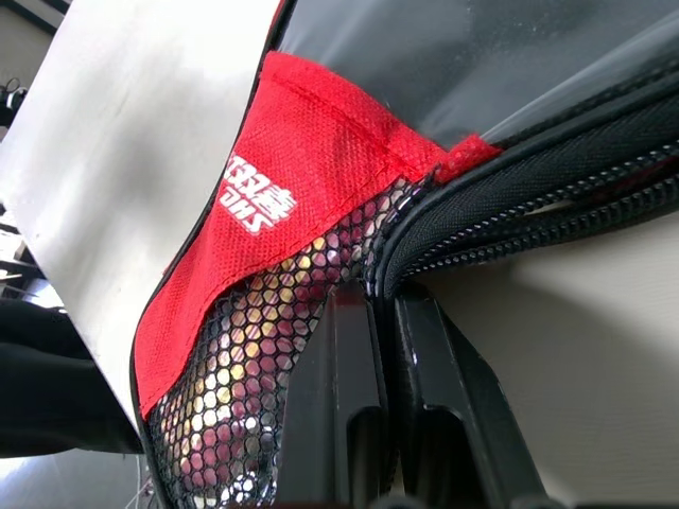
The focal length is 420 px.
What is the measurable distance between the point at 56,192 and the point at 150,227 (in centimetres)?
19.0

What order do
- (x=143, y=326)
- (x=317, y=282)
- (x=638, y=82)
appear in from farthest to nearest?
(x=143, y=326)
(x=317, y=282)
(x=638, y=82)

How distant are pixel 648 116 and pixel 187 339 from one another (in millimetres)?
114

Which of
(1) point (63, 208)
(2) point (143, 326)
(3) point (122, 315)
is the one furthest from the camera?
(1) point (63, 208)

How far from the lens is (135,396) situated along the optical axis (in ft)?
0.45

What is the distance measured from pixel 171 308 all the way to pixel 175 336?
1.2cm

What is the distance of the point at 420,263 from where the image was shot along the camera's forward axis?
0.269 ft

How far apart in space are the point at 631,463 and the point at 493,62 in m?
0.08

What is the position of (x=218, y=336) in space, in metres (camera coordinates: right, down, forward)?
(-0.030, 0.022, 0.108)

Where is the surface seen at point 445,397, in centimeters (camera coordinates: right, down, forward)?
(1.6, 2.1, 6.2)

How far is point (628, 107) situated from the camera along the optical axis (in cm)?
6.5

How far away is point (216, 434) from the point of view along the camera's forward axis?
0.334 ft

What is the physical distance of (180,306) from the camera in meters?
0.13

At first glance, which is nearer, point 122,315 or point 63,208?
point 122,315

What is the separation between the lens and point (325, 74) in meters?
0.11

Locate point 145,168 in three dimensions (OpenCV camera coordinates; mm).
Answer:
(-117, -52, 261)

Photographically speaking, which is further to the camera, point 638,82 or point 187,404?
point 187,404

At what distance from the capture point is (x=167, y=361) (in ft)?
0.41

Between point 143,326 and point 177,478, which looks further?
point 143,326

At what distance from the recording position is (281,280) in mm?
103

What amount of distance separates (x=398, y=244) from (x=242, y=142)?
6.1cm

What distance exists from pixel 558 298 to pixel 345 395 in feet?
0.17

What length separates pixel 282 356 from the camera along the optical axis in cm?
10.0
